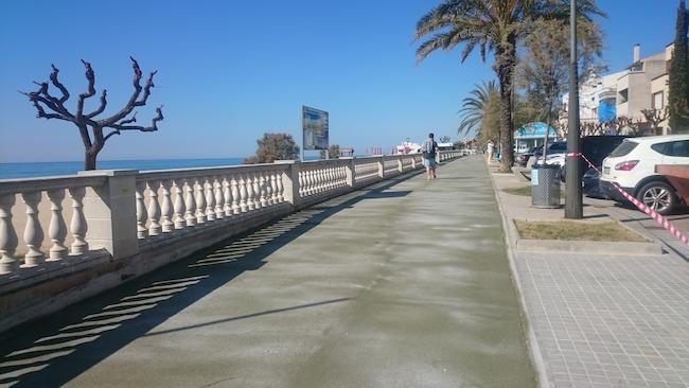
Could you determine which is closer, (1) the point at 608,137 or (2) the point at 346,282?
(2) the point at 346,282

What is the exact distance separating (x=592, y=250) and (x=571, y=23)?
475 cm

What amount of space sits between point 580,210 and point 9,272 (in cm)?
922

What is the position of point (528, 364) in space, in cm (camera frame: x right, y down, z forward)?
(136, 126, 436)

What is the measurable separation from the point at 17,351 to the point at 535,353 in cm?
404

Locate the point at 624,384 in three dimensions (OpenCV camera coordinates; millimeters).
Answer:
(1848, 1254, 3891)

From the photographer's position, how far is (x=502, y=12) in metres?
22.5

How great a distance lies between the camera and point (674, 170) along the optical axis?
12359 mm

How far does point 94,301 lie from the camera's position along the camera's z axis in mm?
6062

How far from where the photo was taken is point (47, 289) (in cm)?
557

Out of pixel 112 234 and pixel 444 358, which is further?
pixel 112 234

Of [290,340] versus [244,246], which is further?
[244,246]

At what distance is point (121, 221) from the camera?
6.78m

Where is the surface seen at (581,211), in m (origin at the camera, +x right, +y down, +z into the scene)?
(4.37, 0.32, 10.88)

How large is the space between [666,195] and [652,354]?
9230mm

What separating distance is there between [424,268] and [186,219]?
3.53 meters

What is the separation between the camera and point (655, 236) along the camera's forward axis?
970 cm

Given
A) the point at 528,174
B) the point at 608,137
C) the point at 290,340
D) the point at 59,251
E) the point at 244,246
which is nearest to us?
the point at 290,340

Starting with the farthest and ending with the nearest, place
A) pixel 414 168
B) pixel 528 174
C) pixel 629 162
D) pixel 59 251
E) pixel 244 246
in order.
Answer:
1. pixel 414 168
2. pixel 528 174
3. pixel 629 162
4. pixel 244 246
5. pixel 59 251

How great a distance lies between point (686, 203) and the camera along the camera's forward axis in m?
12.2

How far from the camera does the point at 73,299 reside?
5.92 metres

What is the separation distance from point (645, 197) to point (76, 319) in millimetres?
11415

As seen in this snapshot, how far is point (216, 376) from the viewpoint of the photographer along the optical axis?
13.6 feet
